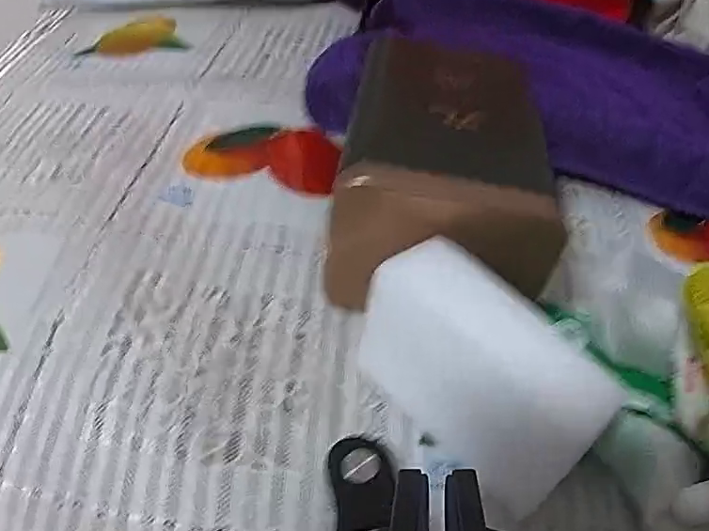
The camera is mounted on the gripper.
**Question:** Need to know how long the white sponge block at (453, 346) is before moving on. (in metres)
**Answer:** Around 0.081 metres, longest side.

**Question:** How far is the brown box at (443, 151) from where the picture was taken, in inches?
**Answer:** I'd say 7.5 inches.

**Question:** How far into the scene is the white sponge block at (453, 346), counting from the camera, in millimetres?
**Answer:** That's 163 millimetres.

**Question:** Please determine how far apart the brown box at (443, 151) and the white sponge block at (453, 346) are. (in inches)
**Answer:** Best guess: 2.9 inches.

